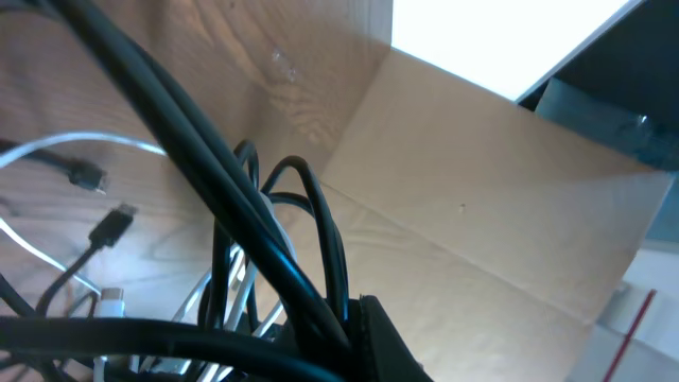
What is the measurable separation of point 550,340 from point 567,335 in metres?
0.04

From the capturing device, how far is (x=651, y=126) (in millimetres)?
849

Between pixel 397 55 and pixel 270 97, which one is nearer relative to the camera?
pixel 270 97

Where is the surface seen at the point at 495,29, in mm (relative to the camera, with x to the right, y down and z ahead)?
(296, -313, 658)

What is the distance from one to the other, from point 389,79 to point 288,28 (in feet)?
1.84

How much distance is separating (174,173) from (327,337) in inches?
12.15

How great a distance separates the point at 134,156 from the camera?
274mm

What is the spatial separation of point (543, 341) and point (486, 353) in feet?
0.46

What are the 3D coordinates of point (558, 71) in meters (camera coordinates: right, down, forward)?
(0.493, -0.273, 0.778)

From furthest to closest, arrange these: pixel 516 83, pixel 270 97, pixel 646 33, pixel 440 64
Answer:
pixel 440 64
pixel 516 83
pixel 646 33
pixel 270 97

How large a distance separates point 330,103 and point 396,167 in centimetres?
28.0

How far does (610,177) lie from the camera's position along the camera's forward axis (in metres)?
0.83

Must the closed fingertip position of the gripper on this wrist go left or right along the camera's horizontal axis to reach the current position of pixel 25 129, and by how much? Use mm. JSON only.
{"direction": "left", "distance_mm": 176}

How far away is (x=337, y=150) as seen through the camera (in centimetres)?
91.8

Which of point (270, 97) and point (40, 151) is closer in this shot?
point (40, 151)

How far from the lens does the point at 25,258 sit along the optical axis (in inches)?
8.99

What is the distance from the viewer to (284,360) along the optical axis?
2.40 inches

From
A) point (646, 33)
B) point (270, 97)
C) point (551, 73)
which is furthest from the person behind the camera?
point (551, 73)

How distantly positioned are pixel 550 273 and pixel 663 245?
1.16 m

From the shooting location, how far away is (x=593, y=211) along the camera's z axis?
82.9 centimetres

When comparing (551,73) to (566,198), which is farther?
(566,198)

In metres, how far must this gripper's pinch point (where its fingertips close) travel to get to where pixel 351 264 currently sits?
0.82

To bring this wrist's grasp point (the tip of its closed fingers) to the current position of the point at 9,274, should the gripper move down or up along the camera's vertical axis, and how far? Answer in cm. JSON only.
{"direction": "down", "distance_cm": 2.1}

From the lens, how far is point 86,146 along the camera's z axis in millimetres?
230

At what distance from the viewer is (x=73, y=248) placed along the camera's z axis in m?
0.26

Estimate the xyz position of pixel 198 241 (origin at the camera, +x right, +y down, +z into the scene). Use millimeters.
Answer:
(-189, 66, 453)

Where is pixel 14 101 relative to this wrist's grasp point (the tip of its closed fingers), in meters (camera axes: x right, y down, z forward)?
(-0.171, -0.081, 0.084)
